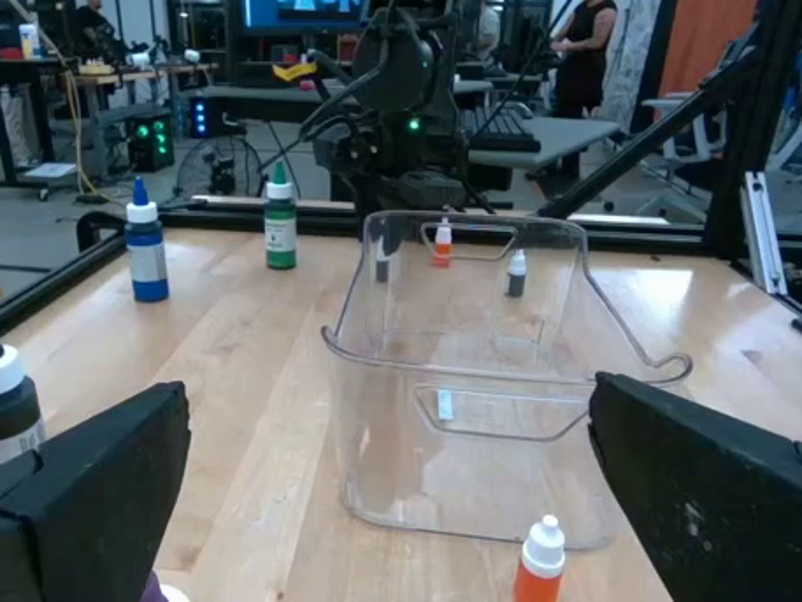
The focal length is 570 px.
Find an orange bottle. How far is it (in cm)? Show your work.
Position in the image: (544, 546)
Opposite edges: (521, 556), (564, 563)
Span in pixels = sqrt((564 - 521)**2 + (563 - 556)**2) = 44 px
Actual span ~ 1.7 cm
Distance from the camera = focal length * actual span / span in pixels = 570 * 1.7 / 44 = 22.0 cm
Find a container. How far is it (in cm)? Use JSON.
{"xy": [458, 392], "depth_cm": 25.8}
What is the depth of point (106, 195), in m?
3.73
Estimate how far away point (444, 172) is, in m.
0.52
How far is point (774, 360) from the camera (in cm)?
44.8
